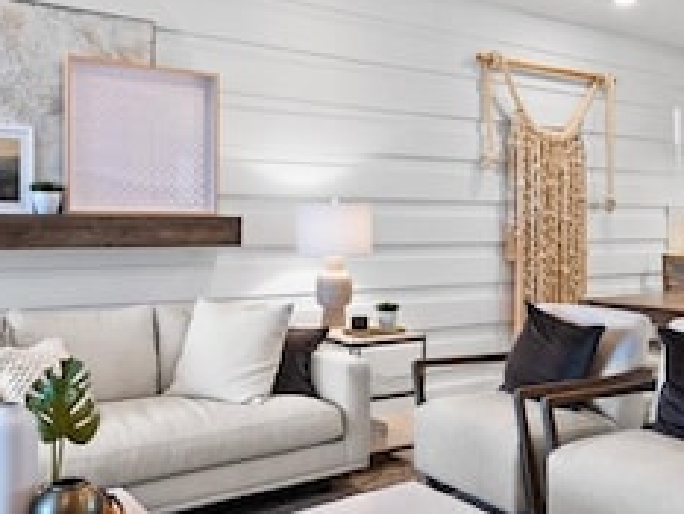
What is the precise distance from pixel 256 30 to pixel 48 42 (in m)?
1.04

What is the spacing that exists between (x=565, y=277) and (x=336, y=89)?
2118 millimetres

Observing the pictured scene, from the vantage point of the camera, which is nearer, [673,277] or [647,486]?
[647,486]

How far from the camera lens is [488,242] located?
16.4 feet

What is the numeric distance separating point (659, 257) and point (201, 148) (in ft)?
12.5

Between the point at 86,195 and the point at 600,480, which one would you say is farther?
the point at 86,195

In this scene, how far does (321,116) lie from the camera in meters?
4.33

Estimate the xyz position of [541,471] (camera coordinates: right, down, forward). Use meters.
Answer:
(0.72, 0.76, 2.75)

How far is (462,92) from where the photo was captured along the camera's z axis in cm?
485

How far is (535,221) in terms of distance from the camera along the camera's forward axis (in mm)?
5100

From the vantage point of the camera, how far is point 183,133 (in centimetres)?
387

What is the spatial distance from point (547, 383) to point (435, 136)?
2.14m

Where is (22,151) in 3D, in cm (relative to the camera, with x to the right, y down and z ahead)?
(-136, -47, 349)

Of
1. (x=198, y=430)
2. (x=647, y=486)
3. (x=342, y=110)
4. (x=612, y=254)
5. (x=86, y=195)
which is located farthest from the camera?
(x=612, y=254)

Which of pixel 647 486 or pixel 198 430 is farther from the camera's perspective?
pixel 198 430

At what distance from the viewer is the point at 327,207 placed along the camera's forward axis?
12.9 ft

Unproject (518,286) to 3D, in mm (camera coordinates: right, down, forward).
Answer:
(1184, 185, 5054)

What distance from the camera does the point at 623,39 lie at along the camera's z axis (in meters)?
5.60

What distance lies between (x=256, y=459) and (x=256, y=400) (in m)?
0.24

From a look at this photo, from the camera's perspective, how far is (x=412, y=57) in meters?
4.63

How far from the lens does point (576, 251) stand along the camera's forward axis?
5338 millimetres

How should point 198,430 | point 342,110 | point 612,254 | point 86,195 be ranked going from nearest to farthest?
point 198,430 < point 86,195 < point 342,110 < point 612,254

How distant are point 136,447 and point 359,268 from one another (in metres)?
1.95
